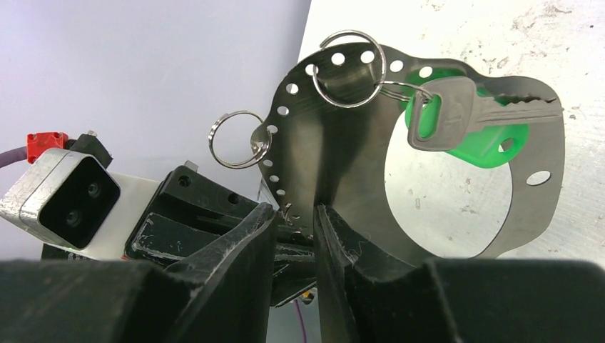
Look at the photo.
**How far is it from the fingertips to the key near (x=471, y=112)?**
approximately 85 mm

